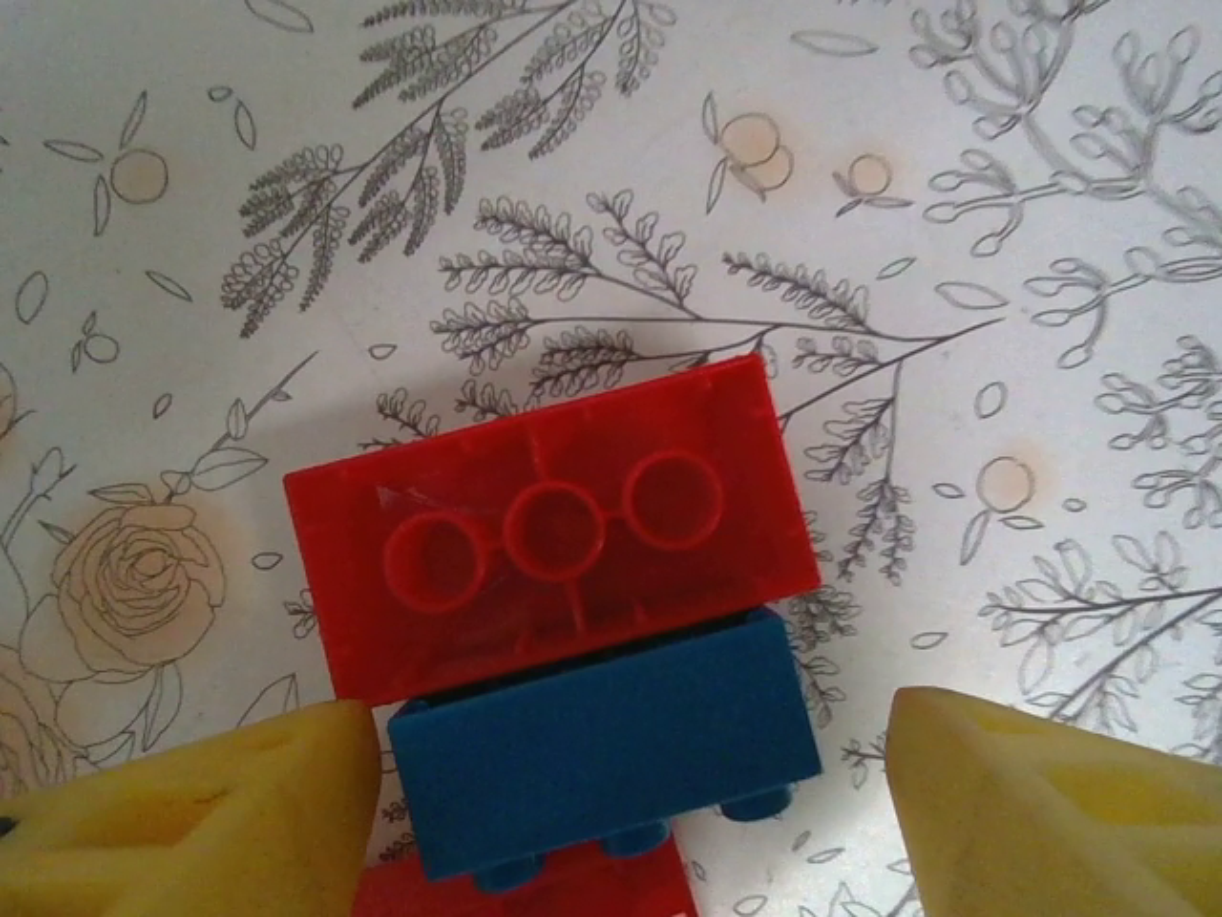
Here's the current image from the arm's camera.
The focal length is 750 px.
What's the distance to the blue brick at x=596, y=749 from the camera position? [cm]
I'd estimate 8.5 cm.
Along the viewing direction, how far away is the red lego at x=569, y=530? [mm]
I'd estimate 95 mm.
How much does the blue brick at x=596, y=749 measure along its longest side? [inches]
Roughly 1.8 in at its longest.
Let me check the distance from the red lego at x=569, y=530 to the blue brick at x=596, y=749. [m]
Straight line: 0.026 m.
